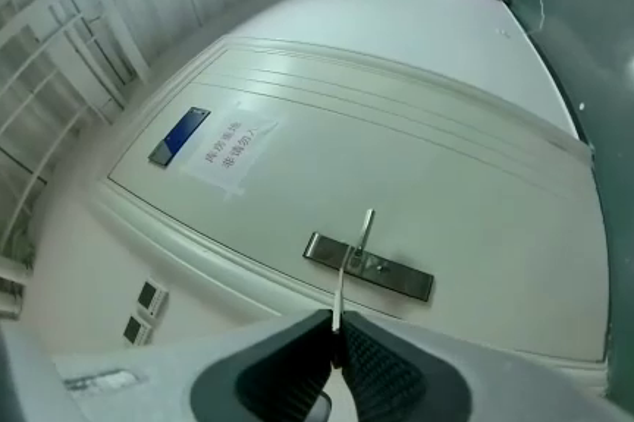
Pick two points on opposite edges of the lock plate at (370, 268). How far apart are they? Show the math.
True span ≈ 33.6 cm
Edges: (308, 243), (431, 291)
Span in the image = √((431 − 308)² + (291 − 243)²) = 132 px
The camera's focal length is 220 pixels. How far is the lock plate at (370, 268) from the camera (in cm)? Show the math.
Depth = focal length × true span ÷ span in the image = 220 × 33.6 ÷ 132 = 56.0 cm
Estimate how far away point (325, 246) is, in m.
0.555
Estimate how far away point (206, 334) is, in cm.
43.7
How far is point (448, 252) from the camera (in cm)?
55.6
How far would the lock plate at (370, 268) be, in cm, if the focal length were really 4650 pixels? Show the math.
Depth = focal length × true span ÷ span in the image = 4650 × 33.6 ÷ 132 = 1183.6 cm
